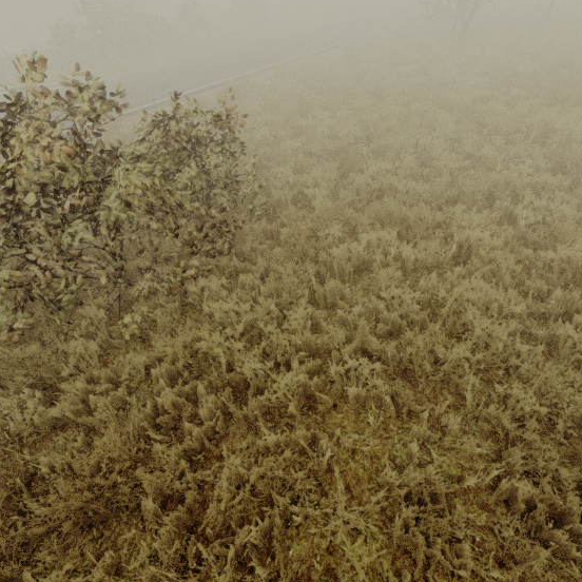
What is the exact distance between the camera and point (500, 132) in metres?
7.46

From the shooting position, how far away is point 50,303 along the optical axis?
14.4 feet

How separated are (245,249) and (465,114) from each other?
783 centimetres

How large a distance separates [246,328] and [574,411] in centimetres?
349

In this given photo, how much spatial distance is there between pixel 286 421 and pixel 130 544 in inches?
65.2

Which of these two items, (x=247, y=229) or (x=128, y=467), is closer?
(x=128, y=467)

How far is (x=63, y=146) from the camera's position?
330cm

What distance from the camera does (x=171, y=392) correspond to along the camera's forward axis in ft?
12.1

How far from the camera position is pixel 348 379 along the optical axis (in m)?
3.65

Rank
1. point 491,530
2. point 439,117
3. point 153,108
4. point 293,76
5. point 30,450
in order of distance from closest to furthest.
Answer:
point 491,530, point 30,450, point 439,117, point 153,108, point 293,76

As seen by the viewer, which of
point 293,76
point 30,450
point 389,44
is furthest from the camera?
point 389,44

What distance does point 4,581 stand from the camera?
282 centimetres

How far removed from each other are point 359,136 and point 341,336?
640 cm

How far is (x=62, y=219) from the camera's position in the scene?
3762mm

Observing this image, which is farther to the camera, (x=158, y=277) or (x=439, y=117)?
(x=439, y=117)

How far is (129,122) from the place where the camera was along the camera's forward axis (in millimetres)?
11683

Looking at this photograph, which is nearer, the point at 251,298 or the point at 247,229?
the point at 251,298

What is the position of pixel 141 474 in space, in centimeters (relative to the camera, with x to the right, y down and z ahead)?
(-126, 154, 295)

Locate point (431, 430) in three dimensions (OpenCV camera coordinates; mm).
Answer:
(1397, 1378, 3398)

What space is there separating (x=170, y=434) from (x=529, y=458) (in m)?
3.37

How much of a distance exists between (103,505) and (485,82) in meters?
14.5

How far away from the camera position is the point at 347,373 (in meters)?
3.59

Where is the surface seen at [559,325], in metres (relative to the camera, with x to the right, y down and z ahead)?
(3.03, 0.38, 3.77)
